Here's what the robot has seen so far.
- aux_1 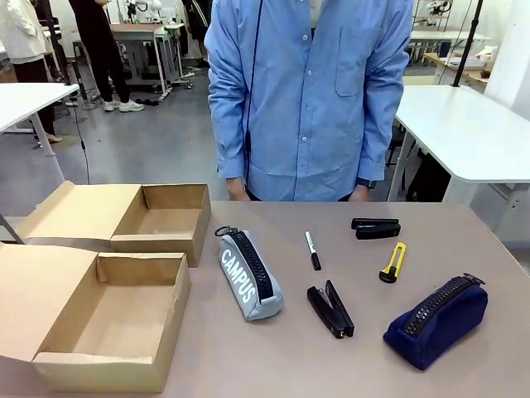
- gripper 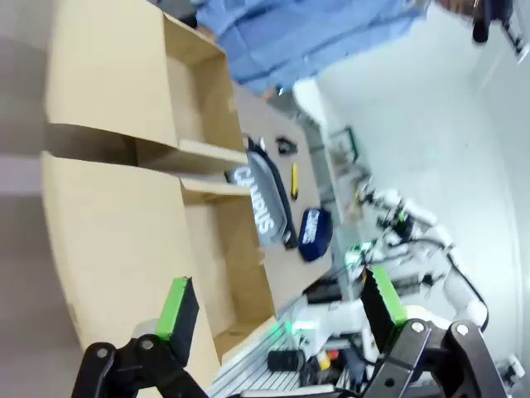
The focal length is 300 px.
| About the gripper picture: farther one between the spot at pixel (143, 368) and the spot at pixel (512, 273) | spot at pixel (512, 273) |
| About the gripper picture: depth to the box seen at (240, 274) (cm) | 54.4 |
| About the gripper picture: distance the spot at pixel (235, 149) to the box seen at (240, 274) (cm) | 23.1 |
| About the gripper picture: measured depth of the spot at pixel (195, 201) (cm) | 51.5 |
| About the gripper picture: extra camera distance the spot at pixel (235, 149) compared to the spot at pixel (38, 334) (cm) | 32.5 |
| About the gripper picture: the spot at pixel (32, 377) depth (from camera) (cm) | 19.7 |
